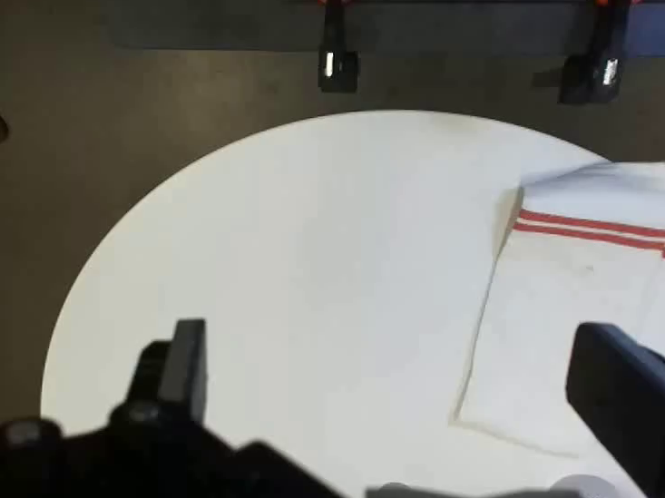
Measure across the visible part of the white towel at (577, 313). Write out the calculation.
Physical size: about 32.4 cm
Edges: (532, 446), (630, 163)
Size in pixels = sqrt((630 - 532)^2 + (446 - 163)^2) = 299 px
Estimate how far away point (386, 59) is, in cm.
138.5
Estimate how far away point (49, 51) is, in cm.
159.7
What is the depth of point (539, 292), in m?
0.70
